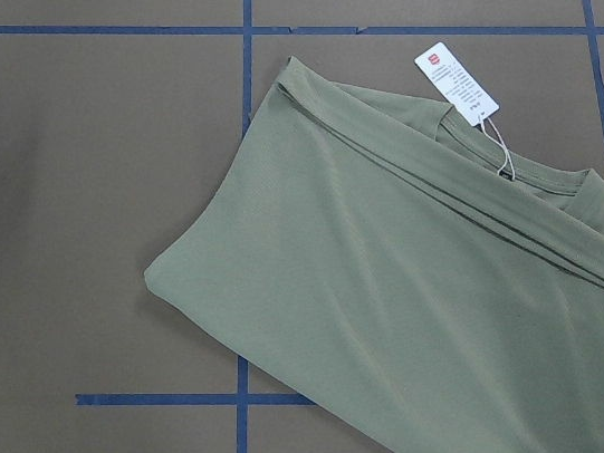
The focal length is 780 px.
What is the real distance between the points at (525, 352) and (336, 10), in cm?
42.0
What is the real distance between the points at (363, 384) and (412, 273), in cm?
12.0
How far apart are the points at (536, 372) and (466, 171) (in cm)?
20.9
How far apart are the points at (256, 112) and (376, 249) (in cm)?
19.6
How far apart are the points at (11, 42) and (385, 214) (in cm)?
46.2
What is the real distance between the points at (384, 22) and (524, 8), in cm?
16.6
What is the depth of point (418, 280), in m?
0.79
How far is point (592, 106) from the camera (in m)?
0.86
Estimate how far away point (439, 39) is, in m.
0.90
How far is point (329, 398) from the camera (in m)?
0.74
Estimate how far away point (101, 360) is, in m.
0.77
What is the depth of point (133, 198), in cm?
82.6
